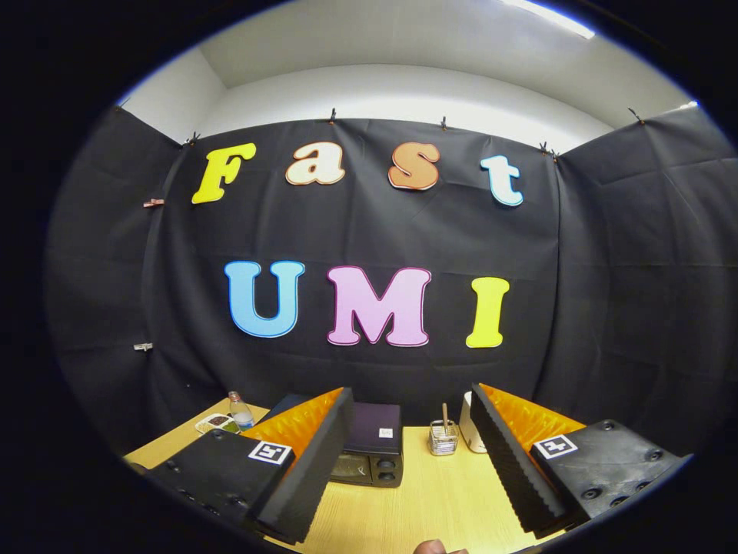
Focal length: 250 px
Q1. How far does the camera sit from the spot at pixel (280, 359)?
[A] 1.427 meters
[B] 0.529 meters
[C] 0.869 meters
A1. C

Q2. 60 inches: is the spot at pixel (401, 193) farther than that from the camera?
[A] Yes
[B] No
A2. B

